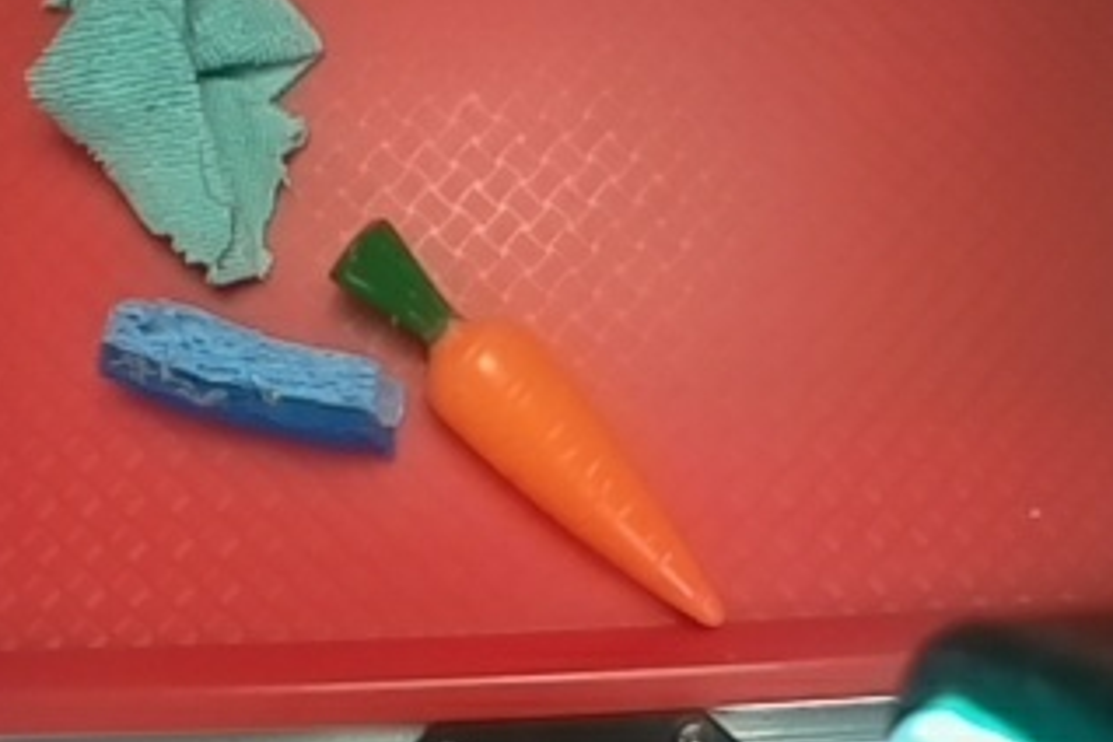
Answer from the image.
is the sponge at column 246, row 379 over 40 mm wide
no

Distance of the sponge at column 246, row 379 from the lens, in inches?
Its depth is about 10.7 in.

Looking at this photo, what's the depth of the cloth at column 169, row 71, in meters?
Approximately 0.278 m.

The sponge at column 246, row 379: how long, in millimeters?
I'd guess 73 mm.

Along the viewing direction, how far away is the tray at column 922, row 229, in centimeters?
29.2 cm from the camera.

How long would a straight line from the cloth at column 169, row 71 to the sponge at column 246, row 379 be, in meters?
The distance is about 0.078 m.

